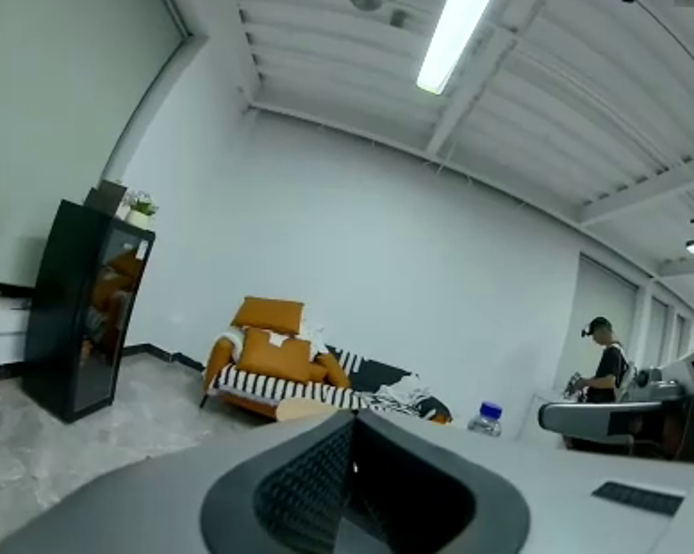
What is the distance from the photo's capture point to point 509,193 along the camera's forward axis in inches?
97.04

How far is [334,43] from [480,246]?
2.249 metres

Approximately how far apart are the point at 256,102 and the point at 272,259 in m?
1.670

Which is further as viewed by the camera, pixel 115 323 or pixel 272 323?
pixel 272 323

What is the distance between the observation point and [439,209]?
2542mm

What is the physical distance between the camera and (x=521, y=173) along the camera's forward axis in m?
2.396

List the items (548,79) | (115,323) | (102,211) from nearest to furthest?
1. (102,211)
2. (115,323)
3. (548,79)

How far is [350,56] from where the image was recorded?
71.76 inches

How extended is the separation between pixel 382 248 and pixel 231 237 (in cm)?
142.7

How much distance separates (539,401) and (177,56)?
4459 millimetres

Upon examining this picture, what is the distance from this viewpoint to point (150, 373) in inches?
71.00

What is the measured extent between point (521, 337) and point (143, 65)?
13.000 feet

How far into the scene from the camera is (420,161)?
259.2 cm

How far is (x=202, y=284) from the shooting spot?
2352 mm

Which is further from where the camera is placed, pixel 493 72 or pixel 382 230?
pixel 382 230

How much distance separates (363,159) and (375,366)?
1.991m

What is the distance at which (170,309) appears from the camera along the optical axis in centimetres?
228.7

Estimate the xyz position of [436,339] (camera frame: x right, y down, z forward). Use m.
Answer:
(0.831, 0.584, 2.406)

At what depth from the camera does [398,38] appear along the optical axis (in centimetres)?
153.4

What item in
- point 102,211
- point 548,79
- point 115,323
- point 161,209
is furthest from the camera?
point 161,209

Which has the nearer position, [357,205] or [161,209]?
[161,209]

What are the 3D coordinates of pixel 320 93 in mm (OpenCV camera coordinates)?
(-266, -1813, 2352)

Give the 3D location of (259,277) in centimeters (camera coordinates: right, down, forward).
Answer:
(-79.8, 0.0, 239.6)
